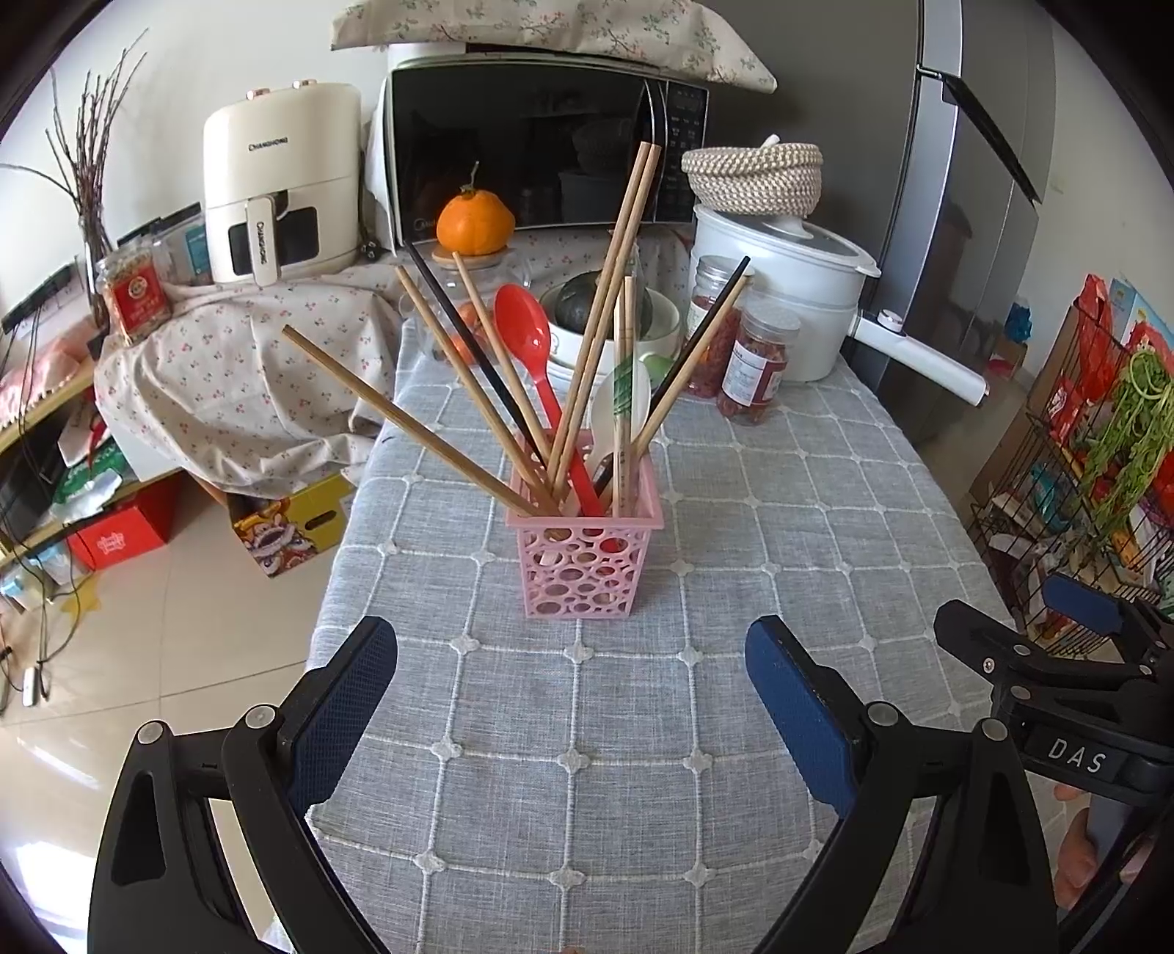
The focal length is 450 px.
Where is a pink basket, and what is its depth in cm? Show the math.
Pixel: (580, 564)
Edges: (520, 562), (652, 532)
Size in the image = sqrt((652 - 520)^2 + (562 - 532)^2) = 135 px
True size ≈ 7.3 cm
Distance from the camera = focal length * true size / size in the image = 450 * 7.3 / 135 = 24.3 cm
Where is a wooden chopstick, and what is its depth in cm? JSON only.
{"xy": [503, 494], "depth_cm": 20.6}
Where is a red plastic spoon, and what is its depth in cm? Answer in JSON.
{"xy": [523, 326], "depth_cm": 22.3}
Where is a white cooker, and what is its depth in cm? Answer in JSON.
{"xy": [805, 263], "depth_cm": 38.0}
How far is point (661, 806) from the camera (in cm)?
20.2
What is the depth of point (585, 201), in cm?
54.4
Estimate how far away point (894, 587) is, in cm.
30.8
